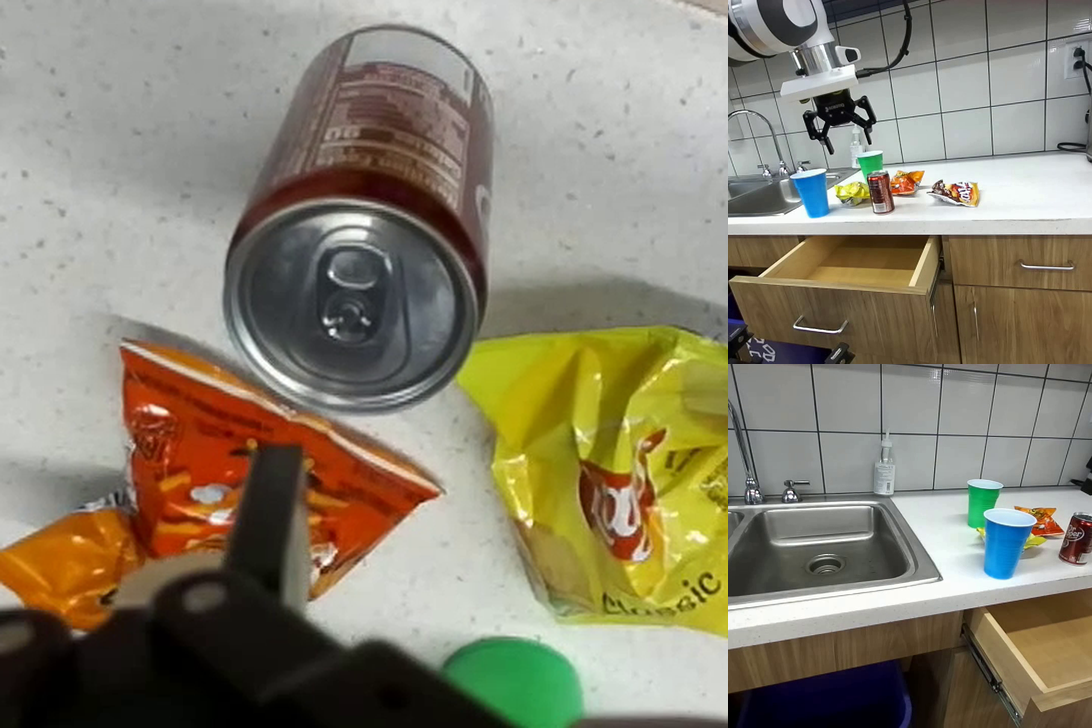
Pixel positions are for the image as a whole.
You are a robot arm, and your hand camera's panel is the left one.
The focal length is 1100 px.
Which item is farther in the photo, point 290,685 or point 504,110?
point 504,110

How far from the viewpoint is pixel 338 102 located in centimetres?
25.5

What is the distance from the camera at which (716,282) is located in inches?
13.20

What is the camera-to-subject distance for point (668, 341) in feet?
0.990

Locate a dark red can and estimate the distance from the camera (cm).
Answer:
(388, 156), 23.0 cm

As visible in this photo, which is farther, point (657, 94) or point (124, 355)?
point (124, 355)

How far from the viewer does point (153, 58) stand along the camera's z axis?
314mm

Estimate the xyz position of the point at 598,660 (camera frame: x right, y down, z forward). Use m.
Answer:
(0.094, 0.118, 0.439)

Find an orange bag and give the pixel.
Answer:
(221, 476)

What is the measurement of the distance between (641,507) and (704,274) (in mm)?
74

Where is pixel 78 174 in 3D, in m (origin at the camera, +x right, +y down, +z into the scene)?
(-0.087, -0.058, 0.339)

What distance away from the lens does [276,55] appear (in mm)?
309

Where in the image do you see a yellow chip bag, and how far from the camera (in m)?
[676,491], 0.343 m

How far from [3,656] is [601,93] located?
24.6cm

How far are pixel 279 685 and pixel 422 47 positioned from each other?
0.728ft

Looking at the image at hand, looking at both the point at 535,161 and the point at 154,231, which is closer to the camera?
the point at 535,161

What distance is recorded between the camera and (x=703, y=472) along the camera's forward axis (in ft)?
1.128

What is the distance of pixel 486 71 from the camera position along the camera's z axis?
0.305 m

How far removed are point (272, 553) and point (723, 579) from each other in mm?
247

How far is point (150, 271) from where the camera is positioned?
0.356 meters
